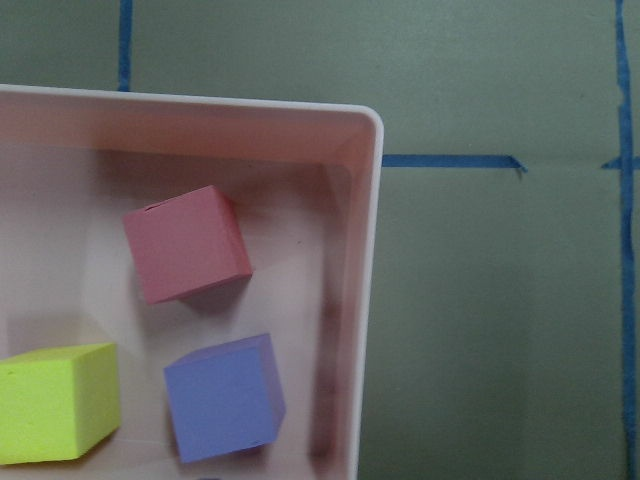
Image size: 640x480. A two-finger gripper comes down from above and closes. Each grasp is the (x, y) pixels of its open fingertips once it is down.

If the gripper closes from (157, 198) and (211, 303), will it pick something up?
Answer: Yes

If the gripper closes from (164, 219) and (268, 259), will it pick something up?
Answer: No

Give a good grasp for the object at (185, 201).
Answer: [[189, 187], [199, 307]]

